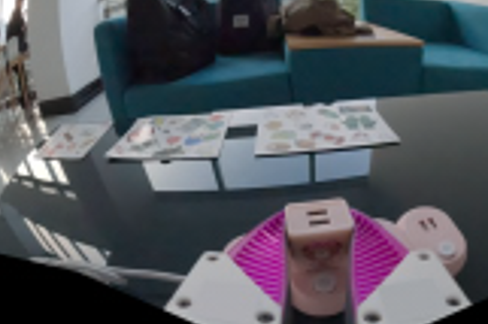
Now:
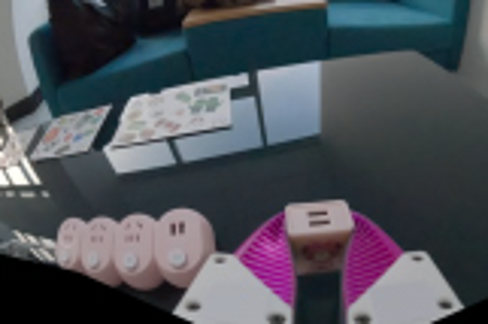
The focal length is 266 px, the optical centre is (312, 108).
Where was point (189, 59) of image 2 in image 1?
[290, 81]
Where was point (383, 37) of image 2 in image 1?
[466, 78]
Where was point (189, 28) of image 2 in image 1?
[292, 51]
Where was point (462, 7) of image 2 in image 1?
out of view
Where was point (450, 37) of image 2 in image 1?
out of view
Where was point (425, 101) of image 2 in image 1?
out of view
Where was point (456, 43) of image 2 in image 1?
out of view
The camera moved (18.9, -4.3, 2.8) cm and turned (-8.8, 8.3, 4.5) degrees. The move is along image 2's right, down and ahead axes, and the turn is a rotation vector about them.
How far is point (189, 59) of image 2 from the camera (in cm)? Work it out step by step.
Match in image 1: (290, 81)
Lens distortion: too large to triangulate
Estimated depth ≈ 76.3 cm
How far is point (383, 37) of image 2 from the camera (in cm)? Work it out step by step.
Match in image 1: (466, 78)
Lens distortion: too large to triangulate
Estimated depth ≈ 91.6 cm
